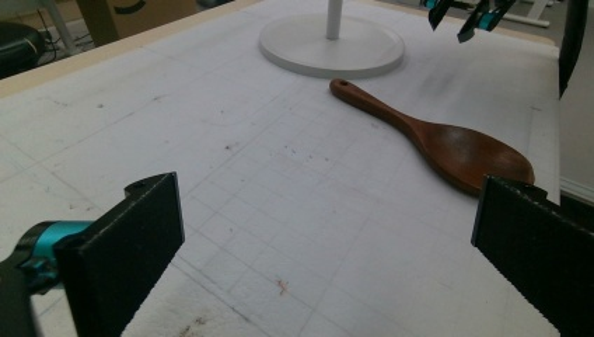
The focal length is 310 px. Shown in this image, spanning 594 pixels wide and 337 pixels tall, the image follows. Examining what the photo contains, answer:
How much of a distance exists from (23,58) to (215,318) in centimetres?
107.1

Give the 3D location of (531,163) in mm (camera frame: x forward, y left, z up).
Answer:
(278, -216, 5)

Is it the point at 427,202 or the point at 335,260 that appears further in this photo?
the point at 427,202

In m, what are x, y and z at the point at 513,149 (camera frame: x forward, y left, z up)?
(0.268, -0.192, 0.017)

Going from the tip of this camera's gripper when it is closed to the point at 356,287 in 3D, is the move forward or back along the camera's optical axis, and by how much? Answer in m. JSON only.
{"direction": "forward", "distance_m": 0.071}

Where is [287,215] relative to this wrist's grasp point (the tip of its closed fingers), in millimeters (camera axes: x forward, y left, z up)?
(109, 16, -27)

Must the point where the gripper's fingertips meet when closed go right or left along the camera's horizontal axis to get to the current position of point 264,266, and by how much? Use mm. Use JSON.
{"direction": "left", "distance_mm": 30}

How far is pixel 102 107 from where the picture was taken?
31.2 cm

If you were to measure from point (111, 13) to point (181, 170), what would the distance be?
56.23 inches

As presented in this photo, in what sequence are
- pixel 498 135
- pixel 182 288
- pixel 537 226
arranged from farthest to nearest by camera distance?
pixel 498 135, pixel 182 288, pixel 537 226

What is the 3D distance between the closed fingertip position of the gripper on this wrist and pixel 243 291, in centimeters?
10.1

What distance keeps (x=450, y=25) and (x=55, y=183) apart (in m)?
0.626

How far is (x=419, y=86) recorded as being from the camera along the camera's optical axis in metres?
0.376

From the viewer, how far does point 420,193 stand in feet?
0.803

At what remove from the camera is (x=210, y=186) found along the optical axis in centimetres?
24.0

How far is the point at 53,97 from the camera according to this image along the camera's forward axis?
1.058 ft

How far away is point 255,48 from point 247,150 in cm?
22.5

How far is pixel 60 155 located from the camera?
0.257m

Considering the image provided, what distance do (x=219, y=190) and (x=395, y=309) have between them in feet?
0.485

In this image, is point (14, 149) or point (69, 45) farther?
point (69, 45)

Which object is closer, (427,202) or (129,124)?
(427,202)

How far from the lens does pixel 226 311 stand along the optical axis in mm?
171

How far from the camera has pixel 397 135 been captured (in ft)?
0.985

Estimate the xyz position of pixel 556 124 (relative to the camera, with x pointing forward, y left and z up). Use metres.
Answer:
(0.330, -0.284, 0.049)

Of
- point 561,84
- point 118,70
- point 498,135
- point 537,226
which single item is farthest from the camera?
point 561,84

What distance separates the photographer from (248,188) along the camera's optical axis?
0.240m

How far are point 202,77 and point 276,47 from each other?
0.368ft
